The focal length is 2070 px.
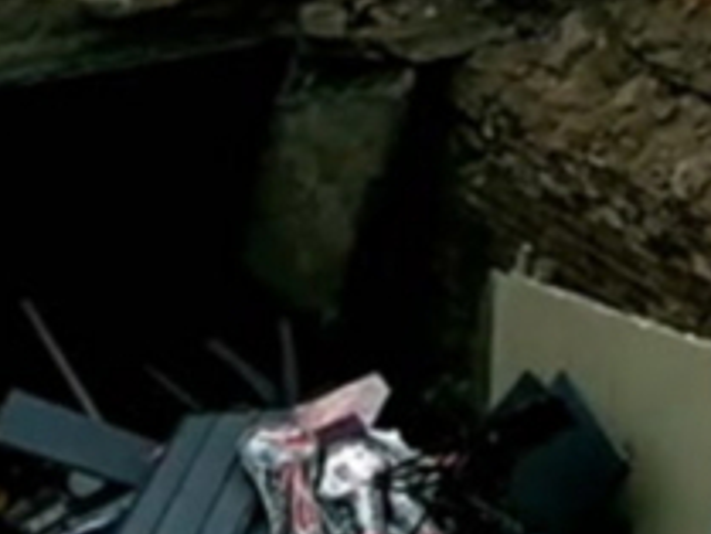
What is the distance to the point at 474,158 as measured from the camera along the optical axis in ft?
19.7

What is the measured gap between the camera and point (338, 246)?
245 inches

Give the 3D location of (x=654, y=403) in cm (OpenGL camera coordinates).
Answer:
(71, -32, -486)

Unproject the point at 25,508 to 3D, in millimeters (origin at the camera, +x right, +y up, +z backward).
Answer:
(-878, -649, -5638)

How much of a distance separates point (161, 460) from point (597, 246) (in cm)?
126

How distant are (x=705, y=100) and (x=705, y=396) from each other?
0.81 m

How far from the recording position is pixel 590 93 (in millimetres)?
5467

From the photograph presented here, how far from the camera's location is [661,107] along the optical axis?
5.17 metres

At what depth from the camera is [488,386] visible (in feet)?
18.4

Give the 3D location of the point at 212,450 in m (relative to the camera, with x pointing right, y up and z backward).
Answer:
(-0.36, -0.47, -5.36)

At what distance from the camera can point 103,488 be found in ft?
18.2

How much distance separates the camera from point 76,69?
5850 millimetres

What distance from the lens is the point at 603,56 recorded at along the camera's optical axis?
5533 mm

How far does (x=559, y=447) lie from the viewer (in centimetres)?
491
